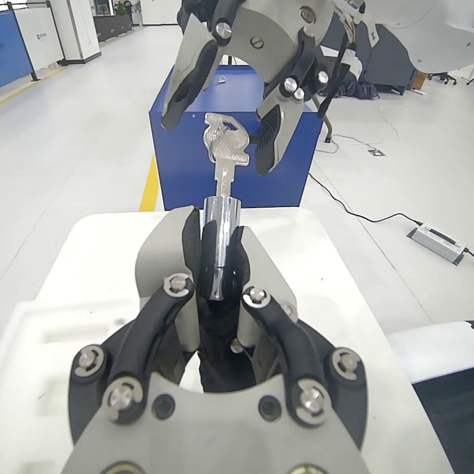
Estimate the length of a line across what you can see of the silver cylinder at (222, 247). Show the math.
Physical size ≈ 4.8 cm
Opposite edges: (222, 196), (222, 299)
Size in pixels = 299 - 196 = 103 px
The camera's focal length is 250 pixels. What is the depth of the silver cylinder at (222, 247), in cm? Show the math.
Depth = focal length × physical size / size in pixels = 250 × 4.8 / 103 = 11.7 cm
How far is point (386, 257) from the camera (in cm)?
137.8
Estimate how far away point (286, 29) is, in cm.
13.6
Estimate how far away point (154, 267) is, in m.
0.093
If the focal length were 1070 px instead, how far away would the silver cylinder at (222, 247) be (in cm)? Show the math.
Depth = focal length × physical size / size in pixels = 1070 × 4.8 / 103 = 49.9 cm
